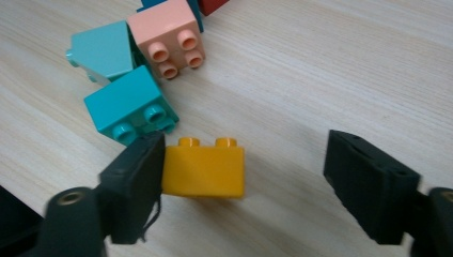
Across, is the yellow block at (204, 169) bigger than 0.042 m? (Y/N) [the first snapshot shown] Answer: N
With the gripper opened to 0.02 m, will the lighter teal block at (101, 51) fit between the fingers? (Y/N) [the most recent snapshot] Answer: N
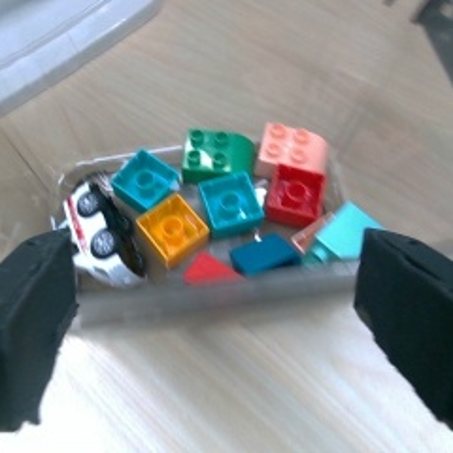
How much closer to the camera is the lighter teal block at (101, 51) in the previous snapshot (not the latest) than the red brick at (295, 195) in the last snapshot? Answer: 0.148 m
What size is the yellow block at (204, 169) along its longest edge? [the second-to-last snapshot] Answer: 0.031 m
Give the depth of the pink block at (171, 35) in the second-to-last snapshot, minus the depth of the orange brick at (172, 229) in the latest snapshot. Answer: -0.141 m
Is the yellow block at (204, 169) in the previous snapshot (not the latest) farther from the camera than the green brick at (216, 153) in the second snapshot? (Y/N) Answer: N
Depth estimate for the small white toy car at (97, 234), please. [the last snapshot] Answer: 0.223 m
